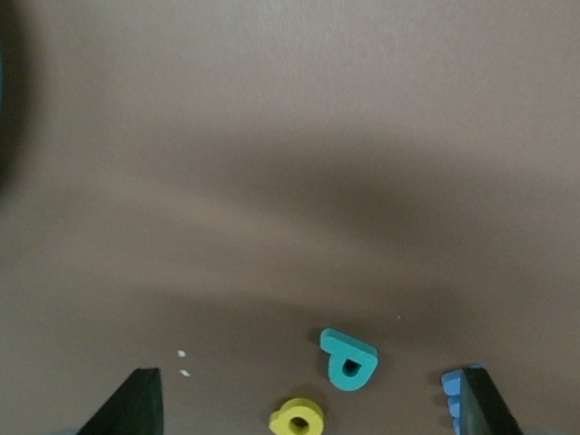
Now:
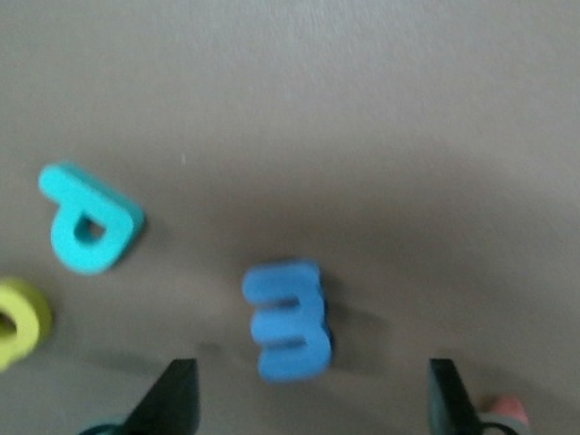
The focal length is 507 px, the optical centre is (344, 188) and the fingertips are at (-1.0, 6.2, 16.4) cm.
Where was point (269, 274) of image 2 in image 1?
[457, 375]
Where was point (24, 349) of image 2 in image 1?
out of view
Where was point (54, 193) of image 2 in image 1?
[329, 349]
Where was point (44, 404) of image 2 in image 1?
out of view
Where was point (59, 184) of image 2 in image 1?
[331, 344]
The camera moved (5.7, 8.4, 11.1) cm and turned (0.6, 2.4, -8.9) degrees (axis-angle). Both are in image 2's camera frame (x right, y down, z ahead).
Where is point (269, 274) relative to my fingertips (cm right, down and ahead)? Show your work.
In image 1: (457, 375)
Lens distortion: small
With the camera's turn undone = (457, 375) rotated by (-0.6, -2.4, 8.9) degrees = (405, 393)
Disparity in x = 405 − 269 = 136 px
Pixels from centre = 405 − 344 = 61 px
Depth = (focal length × move right − pixels from centre × move ahead) ÷ disparity = (507 × 5.7 − 61 × 11.1) ÷ 136 = (2889.9 − 677.1) ÷ 136 = 2212.8 ÷ 136 = 16.3 cm
Right of the camera = (x − centre x) × depth ÷ focal length = (269 − 344) × 16.3 ÷ 507 = -2.4 cm
Down from the camera = (y − centre y) × depth ÷ focal length = (274 − 188) × 16.3 ÷ 507 = 2.8 cm
From the fingertips = (right, down, depth) − fingertips = (-2.4, 2.8, 16.3) − (-1.0, 6.2, 16.4) = (-1.4, -3.4, -0.1) cm
Is that point where the fingertips would close? no
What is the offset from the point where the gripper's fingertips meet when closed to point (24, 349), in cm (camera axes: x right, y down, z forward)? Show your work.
In image 1: out of view, so can't triangulate
Depth by eye ≈ 16.3 cm
Right of the camera ≈ -10.4 cm
Down from the camera ≈ 5.3 cm
From the fingertips = (right, down, depth) − fingertips = (-10.4, 5.3, 16.3) − (-1.0, 6.2, 16.4) = (-9.4, -0.9, -0.1) cm
Is that point where the fingertips would close? no
